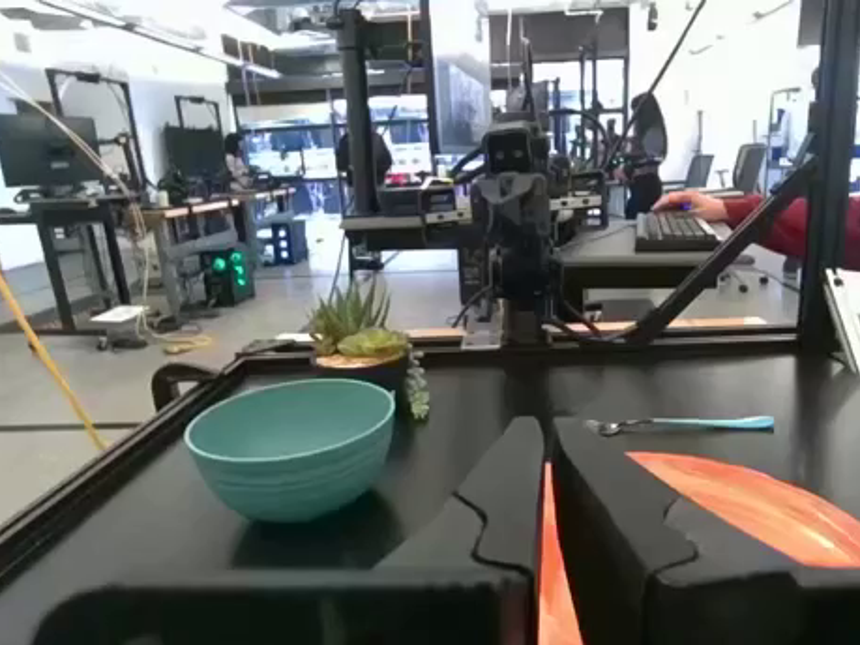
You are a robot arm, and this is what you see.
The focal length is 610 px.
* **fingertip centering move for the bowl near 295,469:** Left 14.1cm / down 15.8cm
